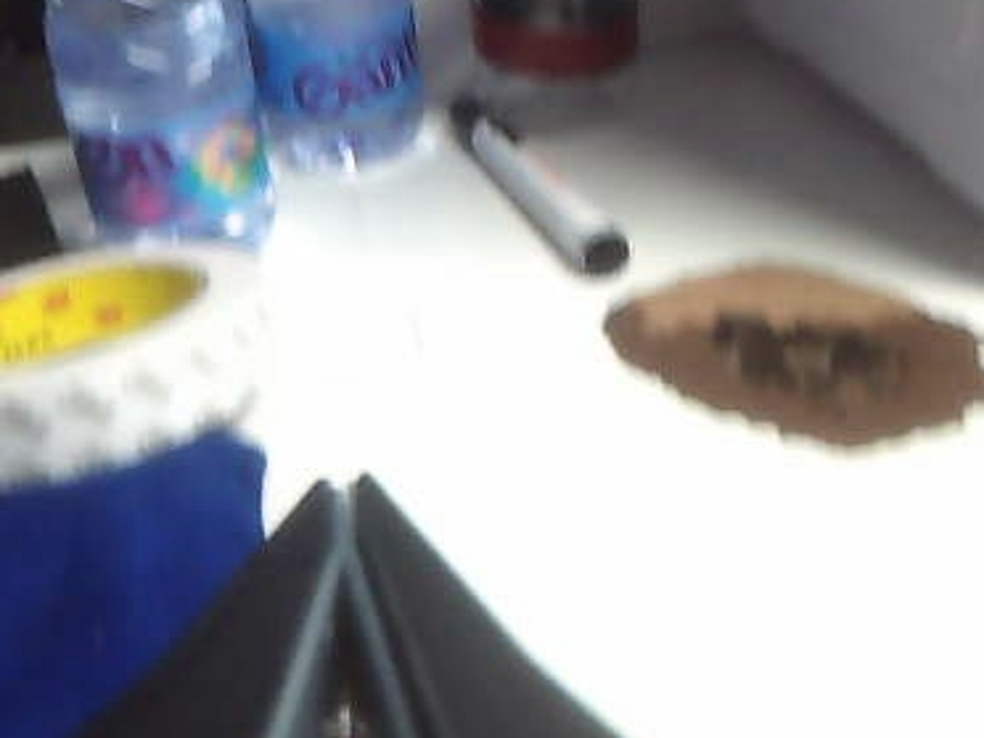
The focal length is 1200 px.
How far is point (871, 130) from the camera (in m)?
0.45
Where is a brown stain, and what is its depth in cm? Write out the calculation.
Position in the image: (919, 374)
Edges: (636, 302), (976, 405)
Size in the image = √((976 − 636)² + (405 − 302)²) = 355 px
Physical size ≈ 9.7 cm
Distance = focal length × physical size ÷ size in the image = 1200 × 9.7 ÷ 355 = 32.8 cm
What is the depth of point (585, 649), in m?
0.26
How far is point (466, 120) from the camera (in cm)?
50.8
